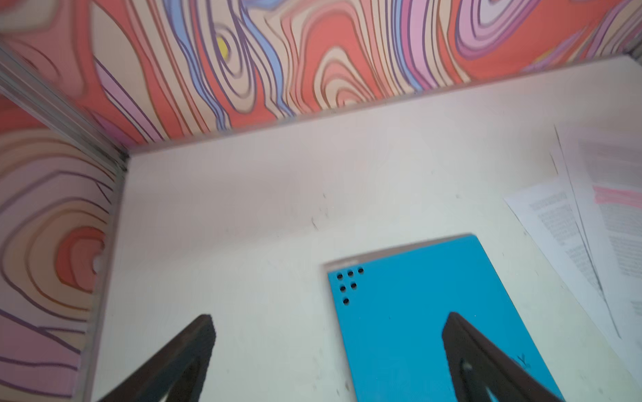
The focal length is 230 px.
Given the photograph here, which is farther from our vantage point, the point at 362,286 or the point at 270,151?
the point at 270,151

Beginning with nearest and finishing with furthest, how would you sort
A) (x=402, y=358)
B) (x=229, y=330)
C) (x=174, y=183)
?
(x=402, y=358) → (x=229, y=330) → (x=174, y=183)

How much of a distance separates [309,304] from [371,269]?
99 mm

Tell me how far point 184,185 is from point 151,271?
140 mm

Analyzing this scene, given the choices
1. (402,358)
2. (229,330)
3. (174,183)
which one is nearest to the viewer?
(402,358)

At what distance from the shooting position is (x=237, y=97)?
0.444 meters

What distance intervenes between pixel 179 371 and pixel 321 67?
0.460 metres

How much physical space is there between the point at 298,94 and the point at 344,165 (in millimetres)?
175

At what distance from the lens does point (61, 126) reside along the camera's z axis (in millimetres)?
363

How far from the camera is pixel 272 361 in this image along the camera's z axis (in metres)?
0.293

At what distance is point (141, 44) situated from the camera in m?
0.344

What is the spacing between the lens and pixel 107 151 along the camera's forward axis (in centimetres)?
42.8

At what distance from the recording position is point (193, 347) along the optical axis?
0.082 metres

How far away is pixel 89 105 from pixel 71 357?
0.361 meters

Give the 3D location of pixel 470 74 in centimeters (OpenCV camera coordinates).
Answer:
(33.9, -26.8, 51.4)

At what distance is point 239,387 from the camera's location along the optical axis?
0.928 feet

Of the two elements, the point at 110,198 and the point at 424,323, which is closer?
the point at 424,323

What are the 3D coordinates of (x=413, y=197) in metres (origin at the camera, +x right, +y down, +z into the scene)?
(0.154, -0.005, 0.383)

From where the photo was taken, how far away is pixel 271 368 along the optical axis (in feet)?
0.950

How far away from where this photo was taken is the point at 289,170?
1.365 ft

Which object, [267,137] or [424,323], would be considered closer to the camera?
[424,323]

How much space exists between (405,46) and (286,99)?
249 millimetres

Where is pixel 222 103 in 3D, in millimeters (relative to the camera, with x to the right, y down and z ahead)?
(-190, -176, 446)
